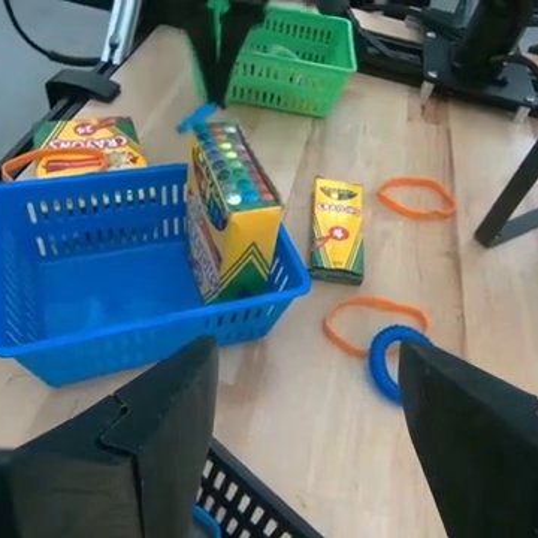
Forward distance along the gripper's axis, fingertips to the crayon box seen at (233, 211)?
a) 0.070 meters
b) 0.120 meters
b) 0.120 meters
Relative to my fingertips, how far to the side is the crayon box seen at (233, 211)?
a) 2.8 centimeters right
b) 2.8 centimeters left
b) 2.8 centimeters left
